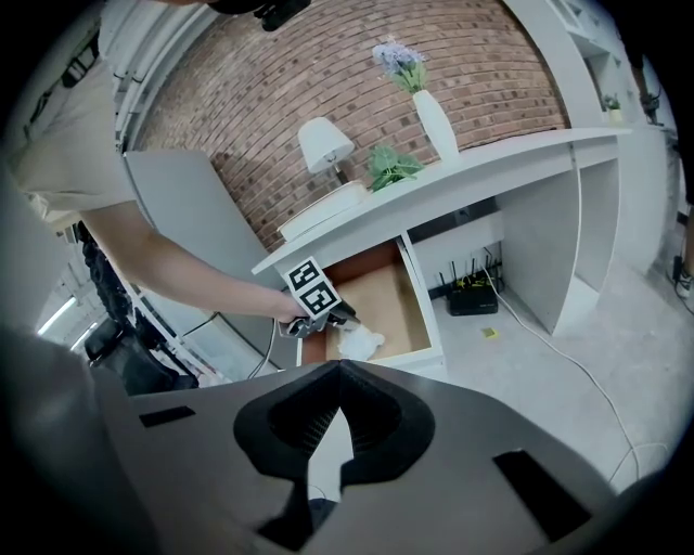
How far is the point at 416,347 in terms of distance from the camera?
0.324m

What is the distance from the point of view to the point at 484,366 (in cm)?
51.6

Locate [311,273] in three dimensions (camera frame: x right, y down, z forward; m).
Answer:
(-0.053, -0.005, 0.259)

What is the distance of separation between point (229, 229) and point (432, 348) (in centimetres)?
95.9

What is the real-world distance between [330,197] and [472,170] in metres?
0.282

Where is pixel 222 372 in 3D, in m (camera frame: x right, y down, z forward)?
(-0.769, 0.603, 0.805)

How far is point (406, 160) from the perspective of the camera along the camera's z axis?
375 millimetres

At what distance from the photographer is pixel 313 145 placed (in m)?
0.520

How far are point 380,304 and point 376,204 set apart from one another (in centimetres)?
27.0

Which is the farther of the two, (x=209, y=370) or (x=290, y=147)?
(x=209, y=370)

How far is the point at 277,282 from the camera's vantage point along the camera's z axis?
36.93 inches

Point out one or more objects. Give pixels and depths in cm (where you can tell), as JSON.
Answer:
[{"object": "brick wall", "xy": [325, 65]}, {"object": "vase", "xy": [438, 125]}, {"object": "lamp", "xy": [323, 141], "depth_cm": 50.6}]

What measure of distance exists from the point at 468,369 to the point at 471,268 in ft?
1.833

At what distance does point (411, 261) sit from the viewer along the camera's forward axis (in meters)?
0.341

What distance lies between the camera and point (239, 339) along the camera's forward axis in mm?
589

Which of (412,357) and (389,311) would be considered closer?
(412,357)

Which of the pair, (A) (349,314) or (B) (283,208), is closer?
(A) (349,314)

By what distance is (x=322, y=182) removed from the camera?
77.8 centimetres
